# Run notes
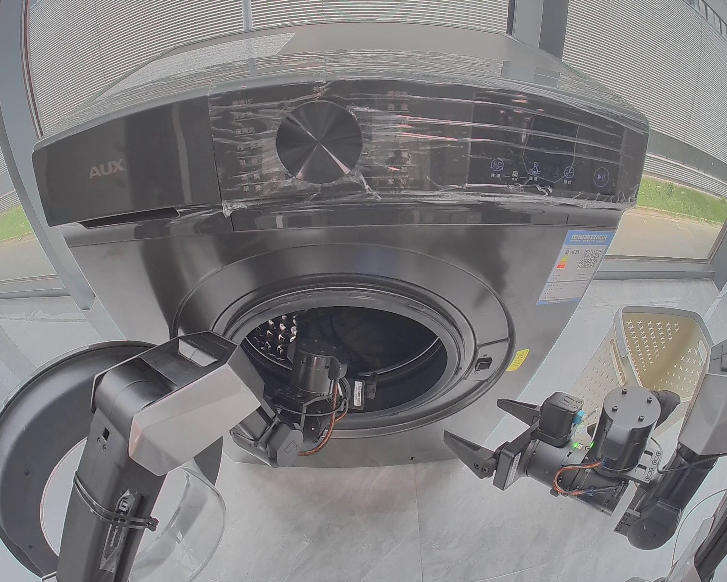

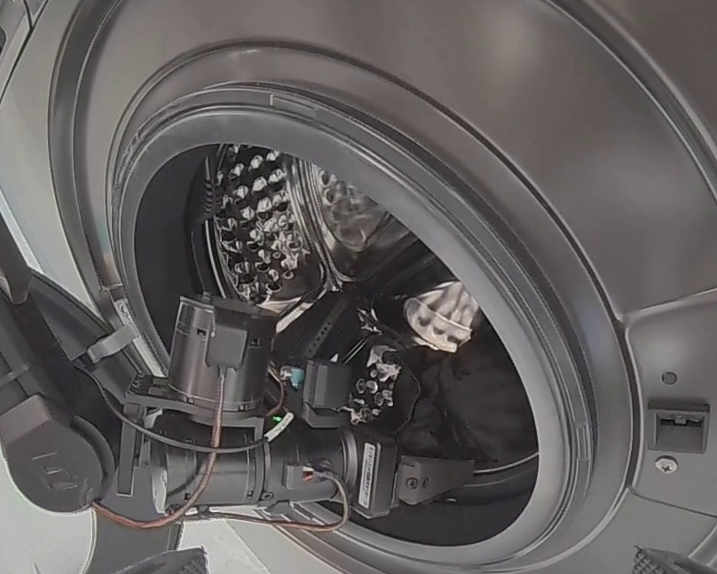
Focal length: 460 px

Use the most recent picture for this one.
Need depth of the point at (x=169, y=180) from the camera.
26.2 cm
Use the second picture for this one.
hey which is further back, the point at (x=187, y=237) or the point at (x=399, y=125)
The point at (x=187, y=237)
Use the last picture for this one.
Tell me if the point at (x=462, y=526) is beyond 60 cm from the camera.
Nope
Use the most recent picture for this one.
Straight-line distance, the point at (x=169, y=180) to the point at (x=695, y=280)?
26.2 cm
